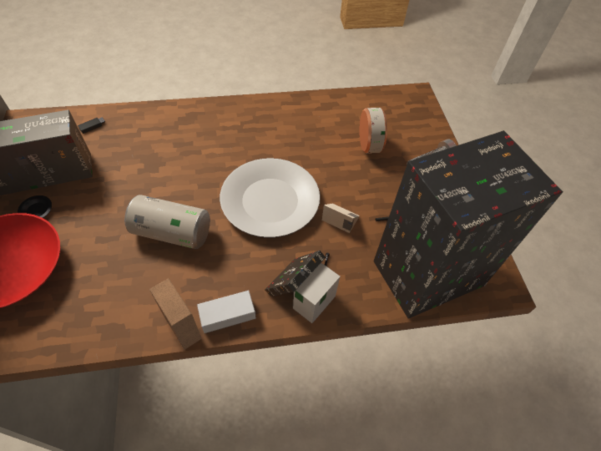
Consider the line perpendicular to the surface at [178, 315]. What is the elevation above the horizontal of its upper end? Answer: ~89 deg
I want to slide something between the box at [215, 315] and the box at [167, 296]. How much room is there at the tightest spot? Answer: ~0.7 cm
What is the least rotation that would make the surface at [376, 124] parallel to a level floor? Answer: ~32 deg
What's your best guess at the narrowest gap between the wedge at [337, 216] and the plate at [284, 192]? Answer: ~1.2 cm
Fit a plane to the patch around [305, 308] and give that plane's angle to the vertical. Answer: ~0 deg
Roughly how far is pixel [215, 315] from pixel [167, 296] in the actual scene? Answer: ~8.7 cm
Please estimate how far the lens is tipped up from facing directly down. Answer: ~34 deg
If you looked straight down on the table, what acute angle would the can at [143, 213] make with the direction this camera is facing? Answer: ~79 deg
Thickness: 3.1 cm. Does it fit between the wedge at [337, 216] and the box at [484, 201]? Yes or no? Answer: Yes
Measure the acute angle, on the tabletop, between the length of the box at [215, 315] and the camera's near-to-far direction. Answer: ~69 deg
